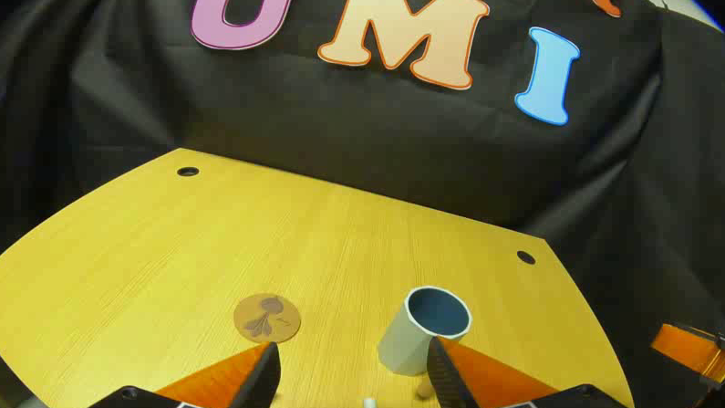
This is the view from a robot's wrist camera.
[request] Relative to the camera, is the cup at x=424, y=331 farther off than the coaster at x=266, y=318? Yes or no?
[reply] No
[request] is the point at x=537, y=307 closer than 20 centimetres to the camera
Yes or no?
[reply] No
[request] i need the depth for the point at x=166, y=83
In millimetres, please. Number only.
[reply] 585
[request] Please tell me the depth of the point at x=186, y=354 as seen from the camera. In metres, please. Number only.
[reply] 0.236
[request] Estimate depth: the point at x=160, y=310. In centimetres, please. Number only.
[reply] 27.3
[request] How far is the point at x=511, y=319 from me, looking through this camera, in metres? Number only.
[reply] 0.413
